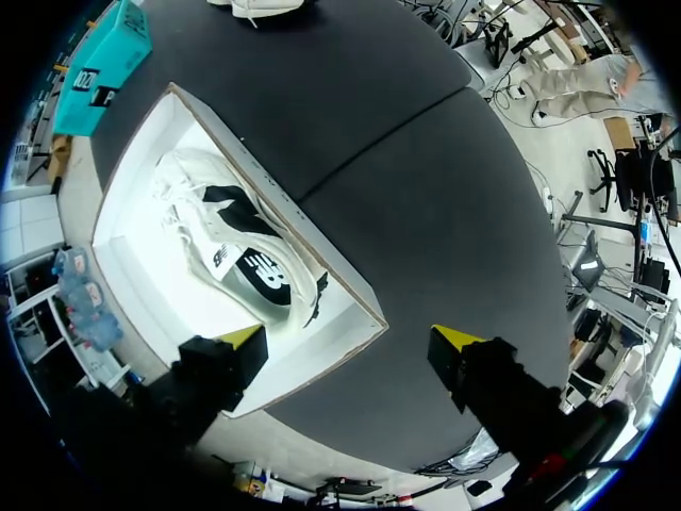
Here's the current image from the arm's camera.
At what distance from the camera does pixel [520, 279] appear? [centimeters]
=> 32.0 centimeters
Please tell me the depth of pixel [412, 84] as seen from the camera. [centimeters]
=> 25.2 centimeters
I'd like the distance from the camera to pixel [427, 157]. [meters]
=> 0.275 meters
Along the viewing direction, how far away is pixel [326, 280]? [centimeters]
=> 30.0 centimeters
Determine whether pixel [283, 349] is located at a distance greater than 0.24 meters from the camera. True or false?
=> true
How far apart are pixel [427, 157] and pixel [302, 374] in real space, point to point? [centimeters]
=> 32.4 centimeters
